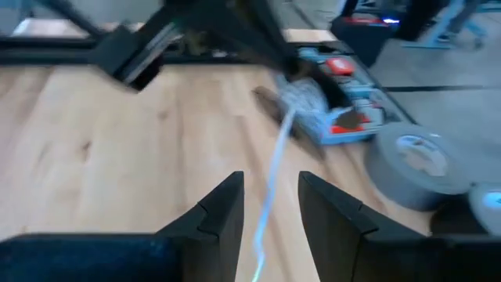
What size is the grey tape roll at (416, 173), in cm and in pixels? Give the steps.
Real span ≈ 14.0 cm
Opposite edges: (390, 123), (436, 207)
Apparent span = √((436 − 390)² + (207 − 123)²) = 96 px
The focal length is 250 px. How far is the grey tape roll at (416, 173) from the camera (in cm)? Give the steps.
Distance = focal length × real span ÷ apparent span = 250 × 14.0 ÷ 96 = 36.5 cm
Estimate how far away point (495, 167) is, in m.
1.70
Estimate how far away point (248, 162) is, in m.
0.38
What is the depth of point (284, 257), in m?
0.29
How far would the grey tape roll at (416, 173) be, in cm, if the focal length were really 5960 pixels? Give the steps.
Distance = focal length × real span ÷ apparent span = 5960 × 14.0 ÷ 96 = 869.2 cm
